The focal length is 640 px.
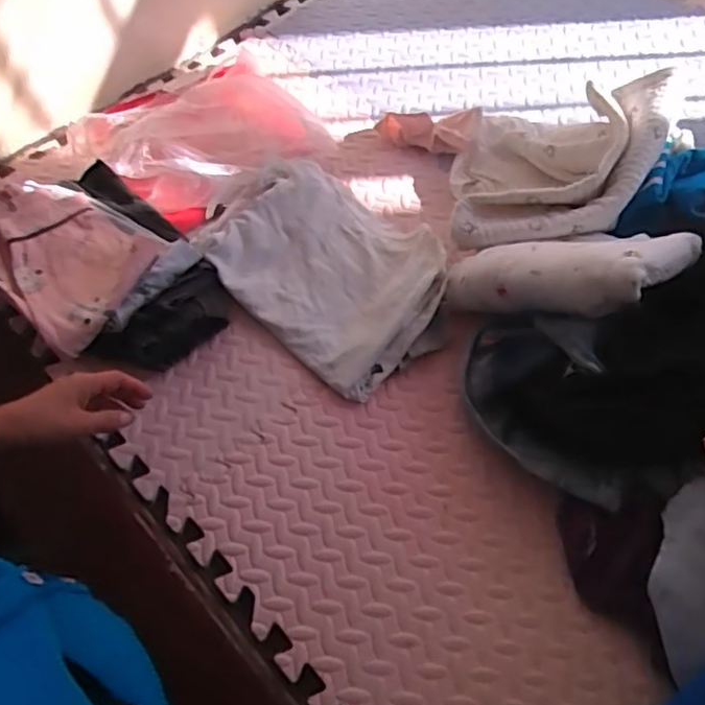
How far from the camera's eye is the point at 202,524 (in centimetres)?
68.5

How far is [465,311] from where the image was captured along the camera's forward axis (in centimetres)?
76.9

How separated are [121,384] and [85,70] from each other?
0.568 m

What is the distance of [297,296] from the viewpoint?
2.605 feet

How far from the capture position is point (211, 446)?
2.389 ft

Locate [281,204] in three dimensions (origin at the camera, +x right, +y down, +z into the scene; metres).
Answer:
(-0.094, -0.198, 0.843)

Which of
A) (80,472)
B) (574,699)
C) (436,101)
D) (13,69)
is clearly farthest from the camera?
(436,101)

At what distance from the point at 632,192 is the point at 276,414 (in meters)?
0.491

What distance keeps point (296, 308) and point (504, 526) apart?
0.347 m

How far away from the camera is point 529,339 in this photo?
0.705 m

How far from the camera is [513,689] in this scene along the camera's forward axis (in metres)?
0.602

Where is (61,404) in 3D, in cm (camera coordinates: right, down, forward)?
(-25.5, 4.5, 58.1)

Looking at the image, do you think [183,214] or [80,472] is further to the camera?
[183,214]

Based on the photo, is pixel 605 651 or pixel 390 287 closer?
pixel 605 651

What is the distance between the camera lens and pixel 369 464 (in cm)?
71.2

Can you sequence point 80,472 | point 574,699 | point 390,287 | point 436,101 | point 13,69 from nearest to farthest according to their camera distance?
point 574,699, point 80,472, point 390,287, point 13,69, point 436,101

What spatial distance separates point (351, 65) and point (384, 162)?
0.223 m

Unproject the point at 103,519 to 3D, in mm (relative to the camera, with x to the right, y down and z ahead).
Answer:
(-258, 172, 694)

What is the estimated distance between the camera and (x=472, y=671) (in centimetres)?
61.1

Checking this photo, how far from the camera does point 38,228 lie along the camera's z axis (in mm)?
807

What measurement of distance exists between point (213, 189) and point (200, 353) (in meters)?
0.237

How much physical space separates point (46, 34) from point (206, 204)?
31.4cm

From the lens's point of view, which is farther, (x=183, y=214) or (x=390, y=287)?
(x=183, y=214)
